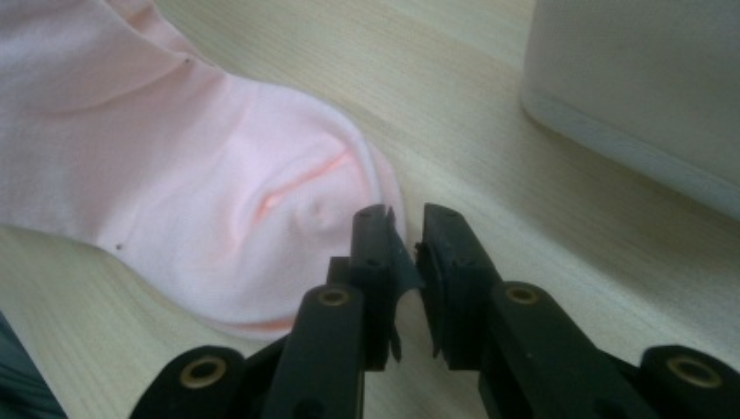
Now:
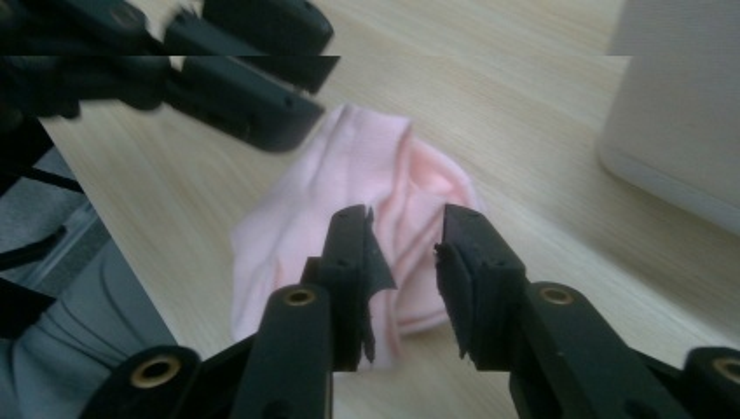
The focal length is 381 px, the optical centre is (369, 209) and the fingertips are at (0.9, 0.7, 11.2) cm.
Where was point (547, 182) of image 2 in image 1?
[463, 135]
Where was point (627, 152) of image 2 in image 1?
[551, 94]
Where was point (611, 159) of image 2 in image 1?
[534, 104]
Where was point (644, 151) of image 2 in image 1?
[569, 90]
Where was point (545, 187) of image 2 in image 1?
[461, 141]
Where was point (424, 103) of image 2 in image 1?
[324, 46]
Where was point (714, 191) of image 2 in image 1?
[647, 136]
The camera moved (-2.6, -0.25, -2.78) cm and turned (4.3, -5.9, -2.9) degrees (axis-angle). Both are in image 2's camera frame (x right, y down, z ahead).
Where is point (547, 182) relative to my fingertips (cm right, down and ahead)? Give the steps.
In image 1: (463, 135)
Lens distortion: small
Corrected for the turn = (463, 135) rotated by (-4.3, 5.9, 2.9) degrees = (508, 168)
Shift in x = 508 - 547 = -39 px
Pixels from centre = 508 - 369 = 139 px
Depth = (focal length × move right - pixels from centre × move ahead) / shift = (381 × (-2.6) - 139 × (-2.78)) / (-39) = (-990.6 - (-386.42)) / (-39) = -604.18 / (-39) = 15.5 cm
Right of the camera = (x - centre x) × depth / focal length = (547 - 369) × 15.5 / 381 = 7.2 cm
Down from the camera = (y - centre y) × depth / focal length = (182 - 209) × 15.5 / 381 = -1.1 cm
From the fingertips = (right, down, depth) - fingertips = (7.2, -1.1, 15.5) - (0.9, 0.7, 11.2) = (6.3, -1.8, 4.3) cm
Would closing now pinch that exact spot? no
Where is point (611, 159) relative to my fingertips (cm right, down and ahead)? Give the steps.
In image 1: (534, 104)
Lens distortion: small
Corrected for the turn = (534, 104) rotated by (-4.3, 5.9, 2.9) degrees = (584, 139)
Shift in x = 584 - 611 = -27 px
Pixels from centre = 584 - 369 = 215 px
Depth = (focal length × move right - pixels from centre × move ahead) / shift = (381 × (-2.6) - 215 × (-2.78)) / (-27) = (-990.6 - (-597.7)) / (-27) = -392.9 / (-27) = 14.6 cm
Right of the camera = (x - centre x) × depth / focal length = (611 - 369) × 14.6 / 381 = 9.3 cm
Down from the camera = (y - centre y) × depth / focal length = (159 - 209) × 14.6 / 381 = -1.9 cm
From the fingertips = (right, down, depth) - fingertips = (9.3, -1.9, 14.6) - (0.9, 0.7, 11.2) = (8.4, -2.6, 3.4) cm
Would closing now pinch that exact spot? no
